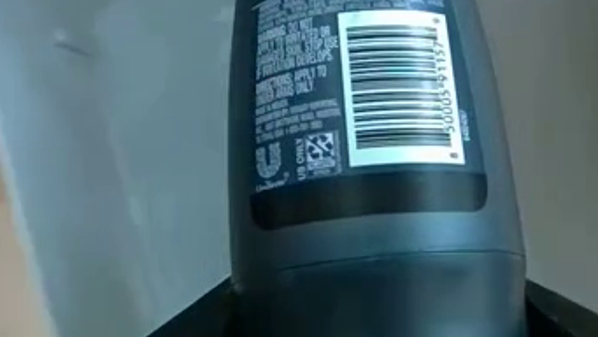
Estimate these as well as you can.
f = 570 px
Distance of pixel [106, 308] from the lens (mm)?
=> 200 millimeters
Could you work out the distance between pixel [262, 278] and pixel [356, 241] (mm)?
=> 15 millimeters
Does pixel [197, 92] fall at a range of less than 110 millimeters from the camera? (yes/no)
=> no
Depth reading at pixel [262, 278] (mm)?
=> 79 millimeters
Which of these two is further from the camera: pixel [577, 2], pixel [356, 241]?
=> pixel [577, 2]
